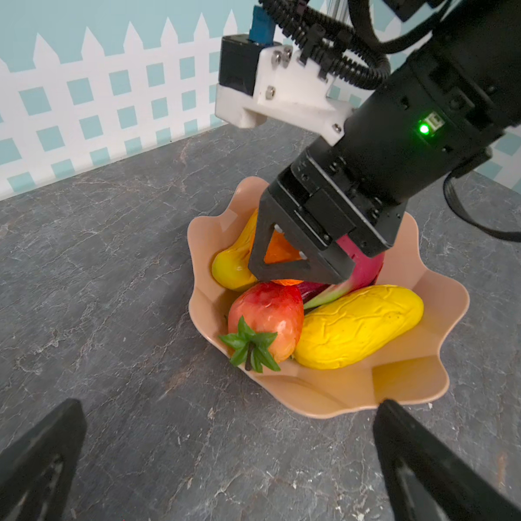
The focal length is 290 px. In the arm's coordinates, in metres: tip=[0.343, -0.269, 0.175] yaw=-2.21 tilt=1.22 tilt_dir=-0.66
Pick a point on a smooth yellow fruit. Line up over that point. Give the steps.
Smooth yellow fruit: pixel (234, 266)
Spot straight below the gripper: (213, 490)
Gap right in the picture ≈ 0.015 m
Gap up in the picture ≈ 0.149 m
Picture right, in the arm's axes = (cos(yaw), sin(yaw)) = (cos(-2.21), sin(-2.21)) = (-0.597, -0.803)
Picture up, in the arm's axes = (-sin(yaw), cos(yaw)) = (0.803, -0.597)
Move = gap right * picture right + gap up * picture up = 0.015 * (-0.597, -0.803) + 0.149 * (0.803, -0.597) = (0.111, -0.101) m
New position = tip + move = (0.343, -0.269) + (0.111, -0.101) = (0.454, -0.370) m
Length of the move = sqrt(0.111^2 + (-0.101)^2) = 0.150 m
Lined up before moving (within 0.02 m)? 0.150 >= 0.02, so no
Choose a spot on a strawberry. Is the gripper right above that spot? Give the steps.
Strawberry: pixel (266, 316)
Spot straight below the gripper: (213, 490)
Gap right in the picture ≈ 0.035 m
Gap up in the picture ≈ 0.084 m
Picture right, in the arm's axes = (cos(yaw), sin(yaw)) = (cos(-2.21), sin(-2.21)) = (-0.597, -0.803)
Picture up, in the arm's axes = (-sin(yaw), cos(yaw)) = (0.803, -0.597)
Move = gap right * picture right + gap up * picture up = 0.035 * (-0.597, -0.803) + 0.084 * (0.803, -0.597) = (0.047, -0.078) m
New position = tip + move = (0.343, -0.269) + (0.047, -0.078) = (0.390, -0.347) m
Length of the move = sqrt(0.047^2 + (-0.078)^2) = 0.091 m
Lined up (within 0.02 m)? 0.091 >= 0.02, so no
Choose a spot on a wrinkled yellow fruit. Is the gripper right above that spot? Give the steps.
Wrinkled yellow fruit: pixel (360, 324)
Spot straight below the gripper: (213, 490)
Gap right in the picture ≈ 0.115 m
Gap up in the picture ≈ 0.092 m
Picture right, in the arm's axes = (cos(yaw), sin(yaw)) = (cos(-2.21), sin(-2.21)) = (-0.597, -0.803)
Picture up, in the arm's axes = (-sin(yaw), cos(yaw)) = (0.803, -0.597)
Move = gap right * picture right + gap up * picture up = 0.115 * (-0.597, -0.803) + 0.092 * (0.803, -0.597) = (0.005, -0.147) m
New position = tip + move = (0.343, -0.269) + (0.005, -0.147) = (0.348, -0.416) m
Length of the move = sqrt(0.005^2 + (-0.147)^2) = 0.147 m
Lined up (within 0.02 m)? 0.147 >= 0.02, so no
